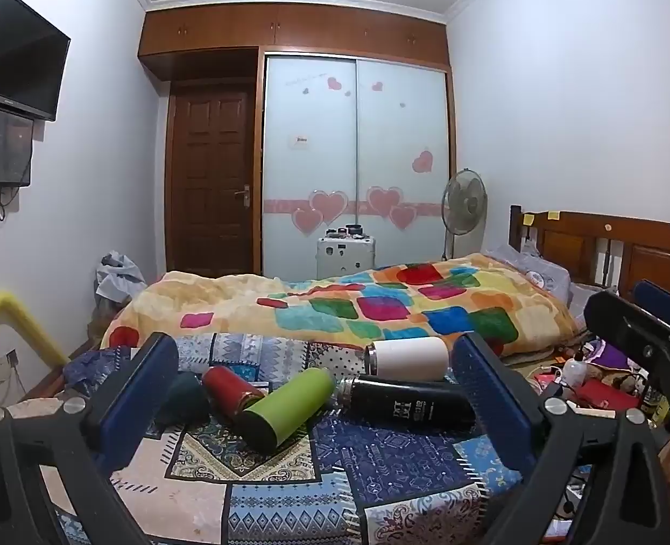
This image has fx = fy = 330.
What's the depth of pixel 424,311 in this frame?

106.0 cm.

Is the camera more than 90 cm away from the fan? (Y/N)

Y.

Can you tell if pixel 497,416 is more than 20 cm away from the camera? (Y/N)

N.

